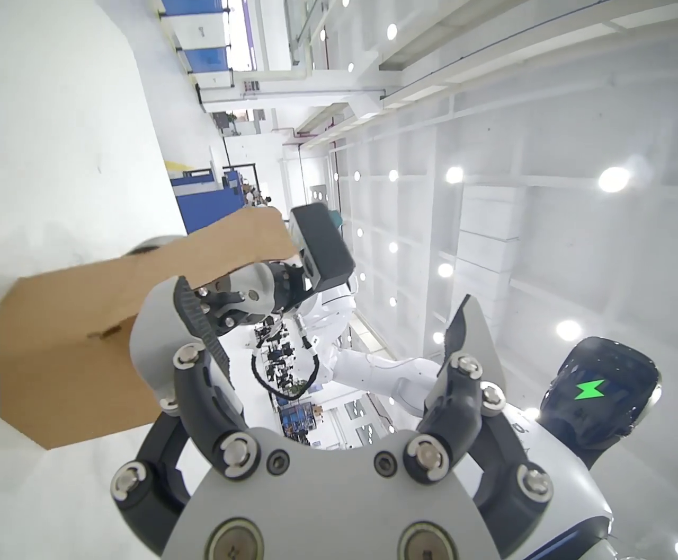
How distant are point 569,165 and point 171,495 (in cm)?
533.4

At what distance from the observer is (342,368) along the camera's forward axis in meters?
0.588

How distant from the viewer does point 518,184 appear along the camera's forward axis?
13.781 ft

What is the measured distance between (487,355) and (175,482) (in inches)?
4.27

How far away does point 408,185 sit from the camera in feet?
19.963

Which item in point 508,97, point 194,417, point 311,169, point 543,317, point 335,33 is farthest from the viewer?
point 311,169

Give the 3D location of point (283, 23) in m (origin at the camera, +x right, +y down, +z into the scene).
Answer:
(-0.994, -5.558, 4.992)

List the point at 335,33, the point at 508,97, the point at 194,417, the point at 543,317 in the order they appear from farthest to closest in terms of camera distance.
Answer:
the point at 335,33 > the point at 543,317 > the point at 508,97 > the point at 194,417

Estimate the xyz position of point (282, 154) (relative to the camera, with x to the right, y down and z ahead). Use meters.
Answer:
(-1.390, -3.880, 7.332)

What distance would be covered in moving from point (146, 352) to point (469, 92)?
6281 mm

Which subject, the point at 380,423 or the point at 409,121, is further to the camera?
the point at 380,423

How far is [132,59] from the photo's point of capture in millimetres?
419

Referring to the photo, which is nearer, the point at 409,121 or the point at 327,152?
the point at 409,121

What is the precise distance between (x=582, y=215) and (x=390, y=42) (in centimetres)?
450.2

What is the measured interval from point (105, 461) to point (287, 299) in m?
0.206

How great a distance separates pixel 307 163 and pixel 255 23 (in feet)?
11.229

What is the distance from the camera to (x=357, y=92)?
5522mm

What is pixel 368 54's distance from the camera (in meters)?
5.017

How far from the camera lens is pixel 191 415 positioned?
0.064m

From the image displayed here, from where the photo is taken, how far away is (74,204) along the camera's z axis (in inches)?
8.67

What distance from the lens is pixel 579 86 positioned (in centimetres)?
301.3

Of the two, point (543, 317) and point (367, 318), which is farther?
point (367, 318)

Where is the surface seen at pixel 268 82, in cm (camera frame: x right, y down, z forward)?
(-131.4, -433.4, 519.2)
